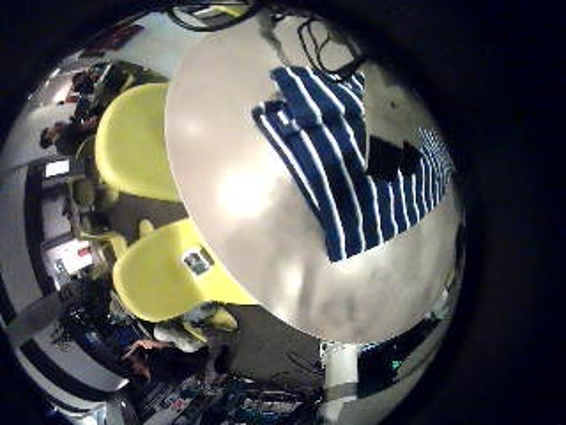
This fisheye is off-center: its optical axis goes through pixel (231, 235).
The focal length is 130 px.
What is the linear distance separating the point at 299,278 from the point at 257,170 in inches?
6.38

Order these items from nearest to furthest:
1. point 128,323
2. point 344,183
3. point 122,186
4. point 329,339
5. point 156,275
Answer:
point 344,183
point 329,339
point 122,186
point 156,275
point 128,323

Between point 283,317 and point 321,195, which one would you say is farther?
point 283,317

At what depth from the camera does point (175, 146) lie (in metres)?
0.198

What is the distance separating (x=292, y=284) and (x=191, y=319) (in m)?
1.238

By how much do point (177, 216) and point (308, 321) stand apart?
136.0 centimetres

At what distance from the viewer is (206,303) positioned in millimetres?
1153

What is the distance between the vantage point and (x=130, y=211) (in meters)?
1.739

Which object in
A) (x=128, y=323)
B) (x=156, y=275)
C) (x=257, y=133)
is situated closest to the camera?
(x=257, y=133)

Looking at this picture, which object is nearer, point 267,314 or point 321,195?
point 321,195

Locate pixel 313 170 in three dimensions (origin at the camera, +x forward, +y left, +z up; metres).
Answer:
(0.118, -0.089, 0.069)

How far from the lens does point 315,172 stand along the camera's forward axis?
11.7 cm

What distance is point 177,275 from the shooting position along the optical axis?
71.0 cm

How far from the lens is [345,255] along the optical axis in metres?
0.121

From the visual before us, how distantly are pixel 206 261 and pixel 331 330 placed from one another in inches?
22.37

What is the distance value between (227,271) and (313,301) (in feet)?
0.501

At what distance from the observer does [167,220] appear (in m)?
1.394

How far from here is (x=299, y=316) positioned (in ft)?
0.624

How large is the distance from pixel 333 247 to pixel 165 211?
1525mm

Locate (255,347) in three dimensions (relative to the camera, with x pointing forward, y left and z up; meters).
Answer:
(1.451, -0.345, -1.541)

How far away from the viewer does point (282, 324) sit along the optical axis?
1.186 metres

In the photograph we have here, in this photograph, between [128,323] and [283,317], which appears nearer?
[283,317]

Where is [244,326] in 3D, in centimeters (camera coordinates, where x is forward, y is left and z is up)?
(139.5, -17.5, -109.7)
